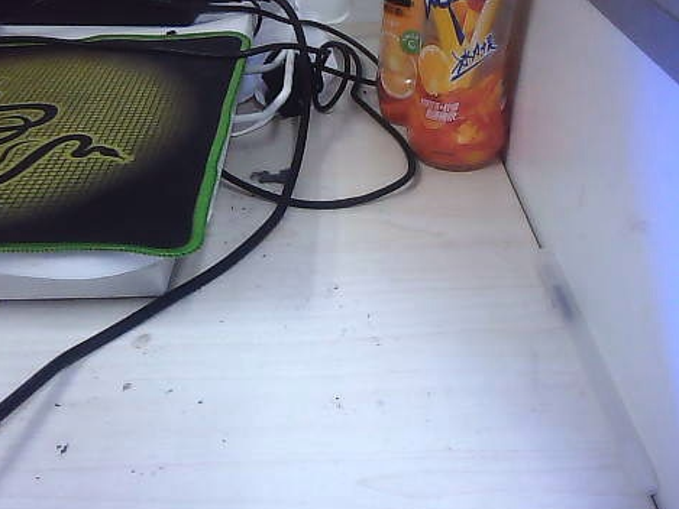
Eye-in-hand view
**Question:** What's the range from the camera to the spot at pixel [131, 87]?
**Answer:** 39.1 centimeters.

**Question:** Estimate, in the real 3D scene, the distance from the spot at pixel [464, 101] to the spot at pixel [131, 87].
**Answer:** 20.2 centimeters.

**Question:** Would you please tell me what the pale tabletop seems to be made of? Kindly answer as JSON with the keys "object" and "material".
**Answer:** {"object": "tabletop", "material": "wood or wood-look laminate"}

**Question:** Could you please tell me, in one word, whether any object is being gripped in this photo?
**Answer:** No

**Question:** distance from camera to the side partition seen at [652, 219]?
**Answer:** 25.0 centimeters.

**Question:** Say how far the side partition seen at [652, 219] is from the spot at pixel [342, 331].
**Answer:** 14.4 centimeters.

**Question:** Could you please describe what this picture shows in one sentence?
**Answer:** A pale, wood-grained desktop scattered with dark specks holds a black and yellow mat with green edging and a snake-like design, tangled black and white cables, and orange drink packaging near a white panel on the right.

